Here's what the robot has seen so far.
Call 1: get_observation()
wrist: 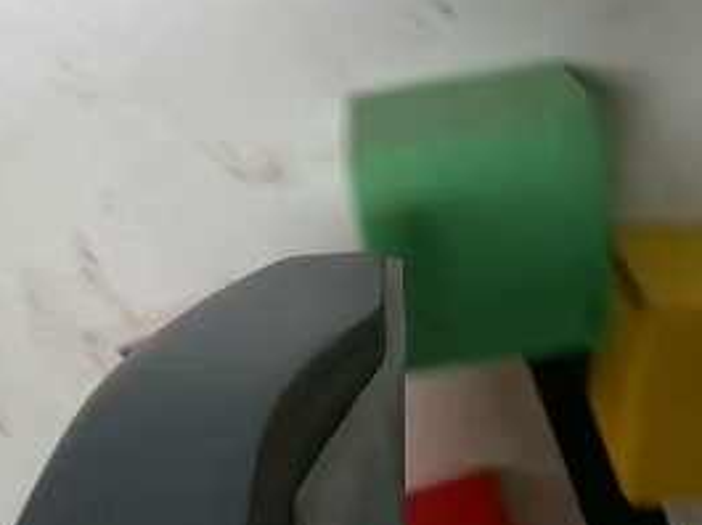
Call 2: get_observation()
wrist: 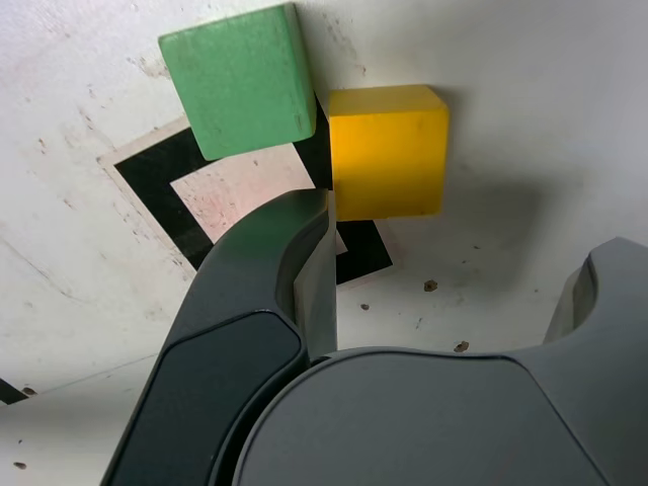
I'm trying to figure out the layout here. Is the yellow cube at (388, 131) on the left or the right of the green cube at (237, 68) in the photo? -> right
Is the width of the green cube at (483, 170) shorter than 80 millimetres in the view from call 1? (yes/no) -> yes
